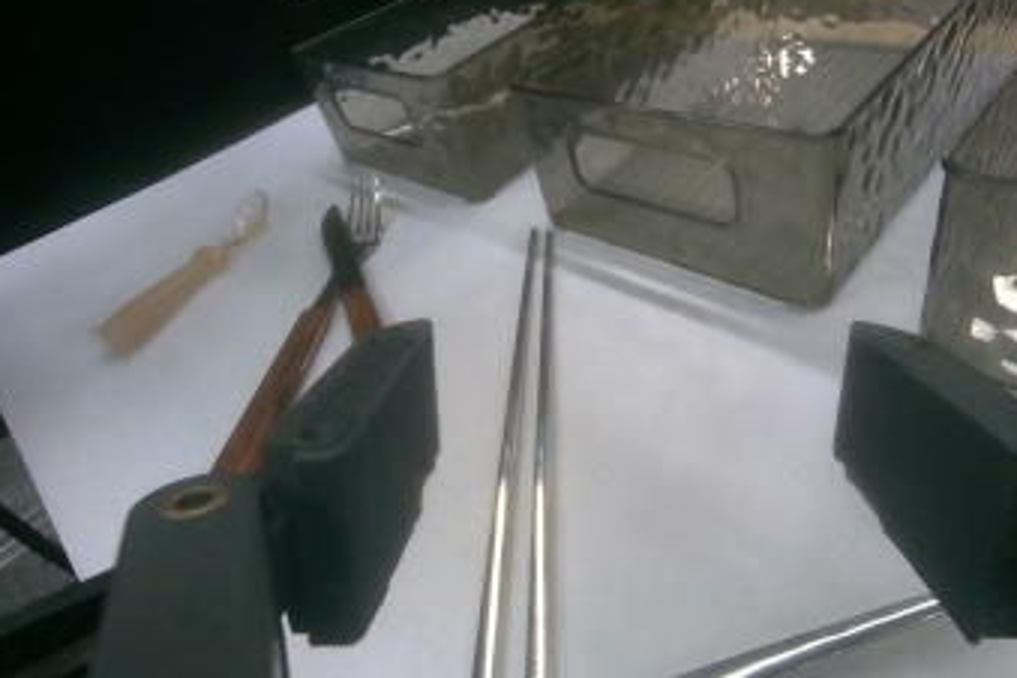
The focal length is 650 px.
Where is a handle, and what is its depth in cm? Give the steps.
Pixel: (142, 313)
Edge pixels: (109, 346), (217, 246)
Apparent size = √((217 - 109)² + (346 - 246)²) = 147 px
Real size ≈ 8.0 cm
Depth = focal length × real size / apparent size = 650 × 8.0 / 147 = 35.4 cm
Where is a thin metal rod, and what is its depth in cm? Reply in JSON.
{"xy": [823, 643], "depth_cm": 15.7}
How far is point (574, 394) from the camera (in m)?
0.250
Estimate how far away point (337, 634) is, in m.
0.072
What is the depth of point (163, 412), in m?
0.290
